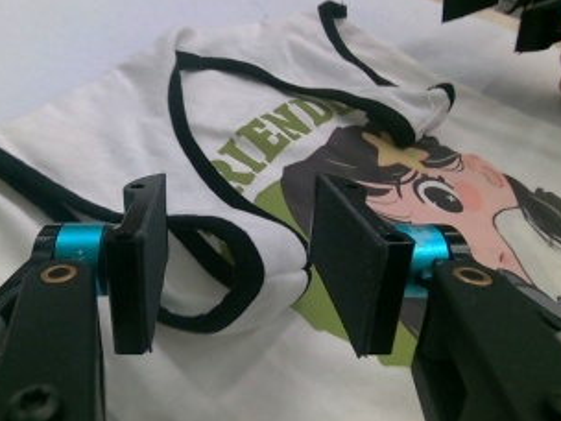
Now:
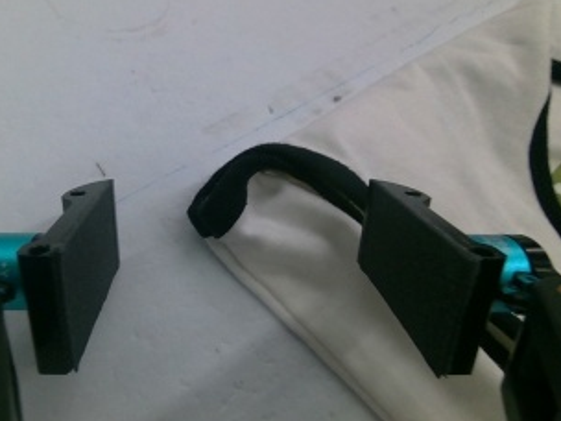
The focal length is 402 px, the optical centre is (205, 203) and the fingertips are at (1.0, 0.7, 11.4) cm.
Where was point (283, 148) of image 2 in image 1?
out of view
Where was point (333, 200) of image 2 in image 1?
[6, 180]
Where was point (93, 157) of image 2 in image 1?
out of view
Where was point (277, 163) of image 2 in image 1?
out of view
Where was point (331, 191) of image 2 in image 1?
[3, 173]
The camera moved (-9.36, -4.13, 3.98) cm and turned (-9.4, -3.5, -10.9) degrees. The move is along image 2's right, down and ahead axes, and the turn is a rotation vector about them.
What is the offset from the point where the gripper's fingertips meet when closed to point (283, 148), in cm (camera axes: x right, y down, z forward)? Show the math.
Match in image 1: out of view, so can't triangulate
Depth ~ 10.9 cm
Right of the camera = (x - centre x) * depth / focal length = (283 - 205) * 10.9 / 402 = 2.1 cm
Down from the camera = (y - centre y) * depth / focal length = (148 - 203) * 10.9 / 402 = -1.5 cm
From the fingertips = (right, down, depth) - fingertips = (2.1, -1.5, 10.9) - (1.0, 0.7, 11.4) = (1.1, -2.2, -0.5) cm
Is that point where the fingertips would close? no
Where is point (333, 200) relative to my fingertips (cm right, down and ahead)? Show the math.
Match in image 1: (6, 180)
Lens distortion: small
With the camera's turn undone = (6, 180) rotated by (9.4, 3.5, 10.9) degrees = (44, 79)
Shift in x = 44 - 333 = -289 px
Pixels from centre = 44 - 205 = -161 px
Depth = (focal length * move right - pixels from centre * move ahead) / shift = (402 * (-9.36) - (-161) * 3.98) / (-289) = (-3762.72 - (-640.78)) / (-289) = -3121.94 / (-289) = 10.8 cm
Right of the camera = (x - centre x) * depth / focal length = (333 - 205) * 10.8 / 402 = 3.4 cm
Down from the camera = (y - centre y) * depth / focal length = (200 - 203) * 10.8 / 402 = -0.1 cm
From the fingertips = (right, down, depth) - fingertips = (3.4, -0.1, 10.8) - (1.0, 0.7, 11.4) = (2.4, -0.8, -0.6) cm
Is that point where the fingertips would close? maybe
